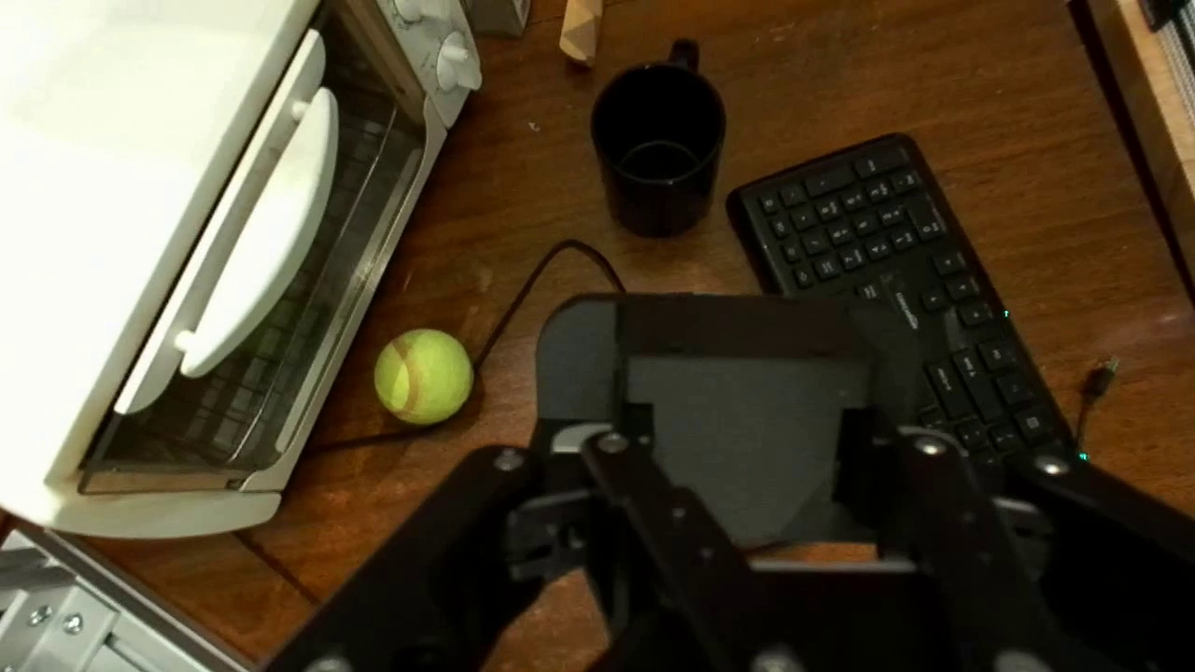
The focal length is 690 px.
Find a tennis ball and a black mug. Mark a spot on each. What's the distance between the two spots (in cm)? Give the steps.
Tennis ball: at (423, 376), depth ~ 43.3 cm
Black mug: at (658, 140), depth ~ 50.0 cm
Gap in the image plane ~ 22.9 cm
Depth gap = 50.0 - 43.3 = 6.7 cm
Straight-line distance = sqrt(gap in the image plane**2 + depth gap**2) = sqrt(22.9**2 + 6.7**2) = 23.9 cm
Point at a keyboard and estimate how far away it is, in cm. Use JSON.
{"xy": [840, 215], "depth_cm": 46.9}
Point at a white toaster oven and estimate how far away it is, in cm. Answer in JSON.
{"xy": [140, 187], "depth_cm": 31.3}
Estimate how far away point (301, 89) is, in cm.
32.7
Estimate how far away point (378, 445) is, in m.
0.485
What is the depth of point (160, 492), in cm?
34.2
